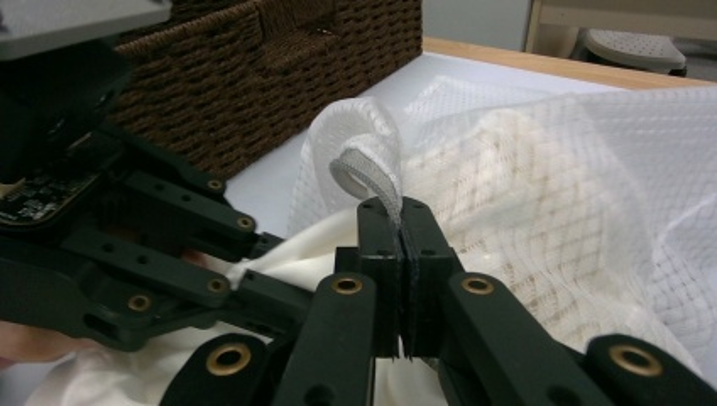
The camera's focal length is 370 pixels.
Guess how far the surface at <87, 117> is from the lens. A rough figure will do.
around 108 mm
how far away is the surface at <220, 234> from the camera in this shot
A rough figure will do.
around 151 mm
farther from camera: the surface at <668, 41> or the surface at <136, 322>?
the surface at <668, 41>
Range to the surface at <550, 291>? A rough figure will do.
around 143 mm
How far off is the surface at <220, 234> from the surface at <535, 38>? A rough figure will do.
around 1462 mm
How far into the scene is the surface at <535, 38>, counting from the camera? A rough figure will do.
around 1296 mm
